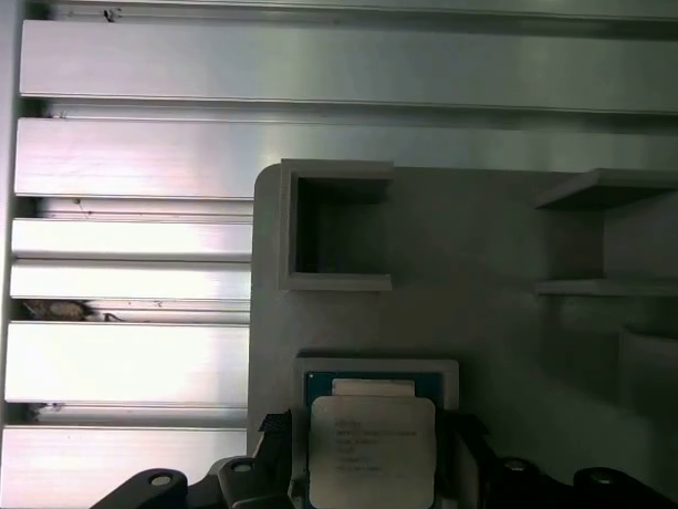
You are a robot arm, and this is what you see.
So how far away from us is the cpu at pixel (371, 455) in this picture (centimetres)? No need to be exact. 15 cm
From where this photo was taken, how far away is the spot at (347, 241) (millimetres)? 166 mm
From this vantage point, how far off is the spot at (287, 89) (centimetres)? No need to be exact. 17 cm
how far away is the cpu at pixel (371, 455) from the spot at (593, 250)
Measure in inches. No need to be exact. 4 in
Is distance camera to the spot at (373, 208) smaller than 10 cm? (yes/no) no
